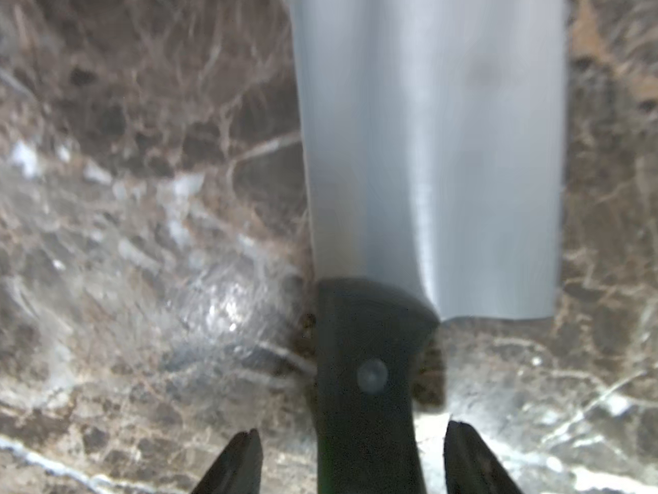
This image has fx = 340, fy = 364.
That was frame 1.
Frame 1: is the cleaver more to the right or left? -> right
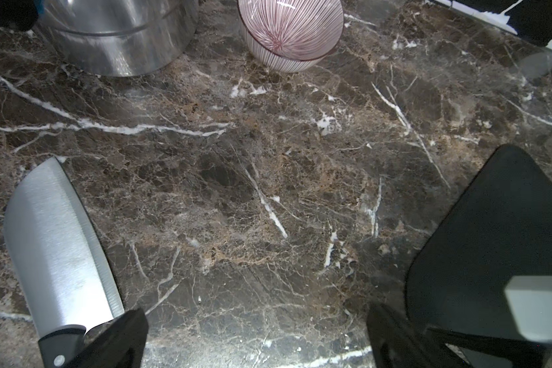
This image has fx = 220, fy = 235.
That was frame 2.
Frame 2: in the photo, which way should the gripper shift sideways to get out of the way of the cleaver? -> right
